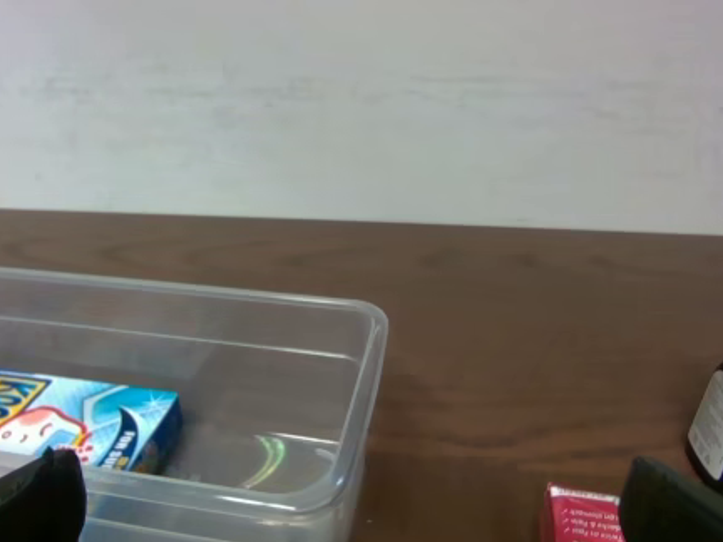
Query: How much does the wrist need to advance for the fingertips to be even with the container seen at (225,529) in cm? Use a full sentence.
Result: Projected onto the approach axis, the distance from the fingertips to the container seen at (225,529) comes to 6.8 cm.
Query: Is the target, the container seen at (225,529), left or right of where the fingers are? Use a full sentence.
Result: Horizontally, the container seen at (225,529) is offset from the gripper to the left.
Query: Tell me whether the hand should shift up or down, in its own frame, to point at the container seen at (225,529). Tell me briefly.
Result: Go down.
